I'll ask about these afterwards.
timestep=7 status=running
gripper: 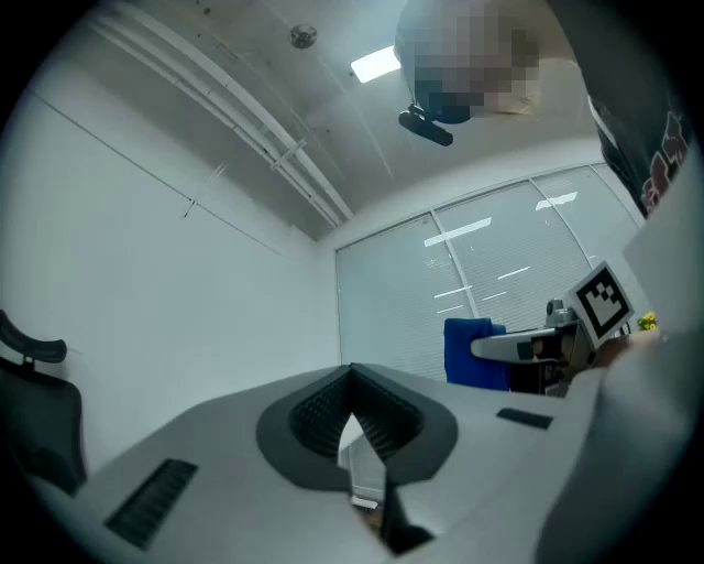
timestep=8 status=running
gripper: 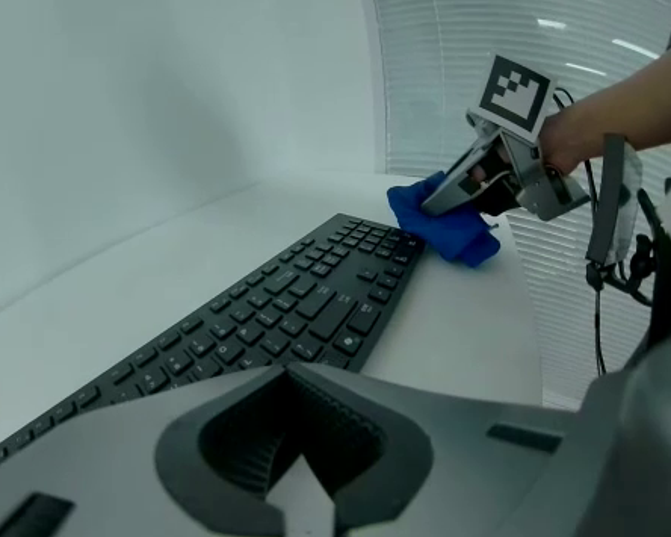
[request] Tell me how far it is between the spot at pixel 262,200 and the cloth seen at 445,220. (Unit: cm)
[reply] 36
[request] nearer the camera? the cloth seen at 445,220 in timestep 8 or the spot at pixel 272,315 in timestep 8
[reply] spot at pixel 272,315 in timestep 8
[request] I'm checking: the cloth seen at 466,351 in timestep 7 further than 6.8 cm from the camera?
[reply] Yes
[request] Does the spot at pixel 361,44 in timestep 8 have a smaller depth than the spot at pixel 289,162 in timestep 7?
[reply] Yes
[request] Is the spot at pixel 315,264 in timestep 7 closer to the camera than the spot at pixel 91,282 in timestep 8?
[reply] No
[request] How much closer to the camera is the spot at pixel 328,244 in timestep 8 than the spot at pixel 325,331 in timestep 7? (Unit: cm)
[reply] 128
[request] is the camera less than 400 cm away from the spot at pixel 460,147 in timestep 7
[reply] Yes
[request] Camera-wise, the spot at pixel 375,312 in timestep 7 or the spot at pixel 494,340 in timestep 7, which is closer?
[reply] spot at pixel 494,340 in timestep 7
